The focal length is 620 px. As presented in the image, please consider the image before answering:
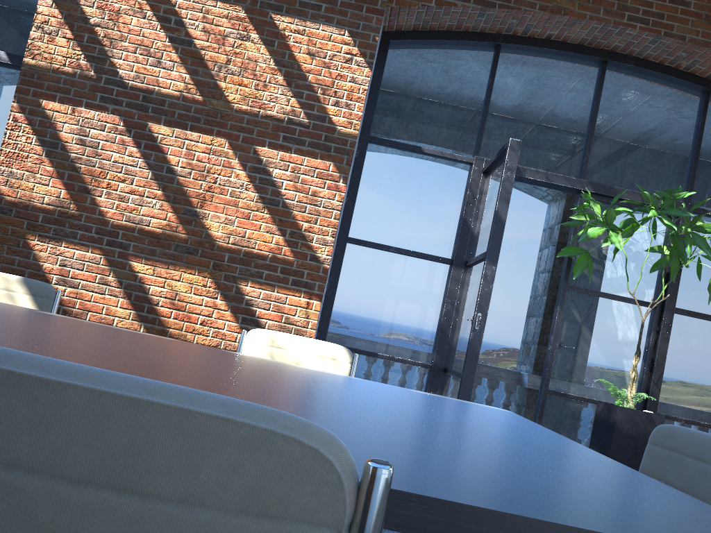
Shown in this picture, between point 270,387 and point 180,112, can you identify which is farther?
point 180,112

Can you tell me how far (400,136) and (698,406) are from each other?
10.3 ft

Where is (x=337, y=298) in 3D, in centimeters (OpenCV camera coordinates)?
(-14, 6, 479)

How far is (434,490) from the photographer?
0.81 m

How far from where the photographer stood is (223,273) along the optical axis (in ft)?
14.1

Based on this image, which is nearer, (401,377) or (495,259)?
(495,259)

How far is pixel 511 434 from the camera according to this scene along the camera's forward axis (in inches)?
65.5

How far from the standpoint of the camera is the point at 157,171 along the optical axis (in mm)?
4328

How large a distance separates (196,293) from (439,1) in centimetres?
275

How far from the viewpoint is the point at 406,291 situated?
4807 mm

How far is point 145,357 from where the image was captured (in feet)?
5.37

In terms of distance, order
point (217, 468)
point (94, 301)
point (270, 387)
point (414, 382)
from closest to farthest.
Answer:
point (217, 468), point (270, 387), point (94, 301), point (414, 382)

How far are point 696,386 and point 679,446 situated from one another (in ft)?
11.6

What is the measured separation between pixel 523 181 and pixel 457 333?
1.37 meters

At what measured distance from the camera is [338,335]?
4.77 metres

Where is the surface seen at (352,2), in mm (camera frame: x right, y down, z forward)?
(-23, -2086, 4445)

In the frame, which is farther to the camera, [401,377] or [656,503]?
[401,377]

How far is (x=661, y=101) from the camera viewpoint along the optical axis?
4.96 meters

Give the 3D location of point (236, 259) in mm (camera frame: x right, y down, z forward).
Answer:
(-833, -223, 4305)

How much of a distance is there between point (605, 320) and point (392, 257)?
1746 millimetres

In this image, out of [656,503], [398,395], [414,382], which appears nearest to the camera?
[656,503]

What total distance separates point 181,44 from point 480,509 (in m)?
4.38

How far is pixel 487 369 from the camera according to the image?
811 centimetres
